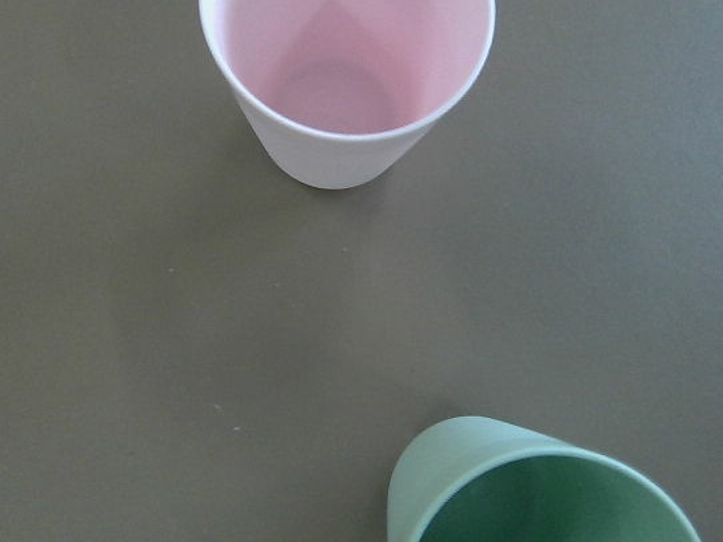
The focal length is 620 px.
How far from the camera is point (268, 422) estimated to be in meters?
0.225

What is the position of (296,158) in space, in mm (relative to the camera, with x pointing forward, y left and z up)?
(191, 20, 35)

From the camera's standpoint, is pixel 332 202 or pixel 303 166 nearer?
pixel 303 166

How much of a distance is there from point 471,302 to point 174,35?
0.509 ft

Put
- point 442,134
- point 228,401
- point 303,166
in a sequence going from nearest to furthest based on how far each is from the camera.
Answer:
point 303,166, point 228,401, point 442,134

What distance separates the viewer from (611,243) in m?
0.247

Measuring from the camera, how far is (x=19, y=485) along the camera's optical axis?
8.42 inches

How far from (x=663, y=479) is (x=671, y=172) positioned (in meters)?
0.121

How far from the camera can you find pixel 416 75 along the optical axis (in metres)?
0.218

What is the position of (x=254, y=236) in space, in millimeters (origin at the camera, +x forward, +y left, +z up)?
(232, 40, 13)

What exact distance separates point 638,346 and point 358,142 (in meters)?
0.152

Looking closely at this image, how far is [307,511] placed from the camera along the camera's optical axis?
0.222 metres

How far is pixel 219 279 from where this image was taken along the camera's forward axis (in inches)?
9.02

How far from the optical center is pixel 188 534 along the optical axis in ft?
0.713

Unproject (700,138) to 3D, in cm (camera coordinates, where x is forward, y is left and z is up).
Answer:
(25.6, -14.0, 5.5)

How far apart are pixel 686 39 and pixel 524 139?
86 millimetres

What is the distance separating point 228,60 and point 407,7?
0.068 metres

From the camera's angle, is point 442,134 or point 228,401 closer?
point 228,401

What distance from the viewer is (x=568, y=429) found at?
0.235 m

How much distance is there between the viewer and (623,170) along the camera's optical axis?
25.1 centimetres

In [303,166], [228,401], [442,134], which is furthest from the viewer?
[442,134]

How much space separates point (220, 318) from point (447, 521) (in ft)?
0.360
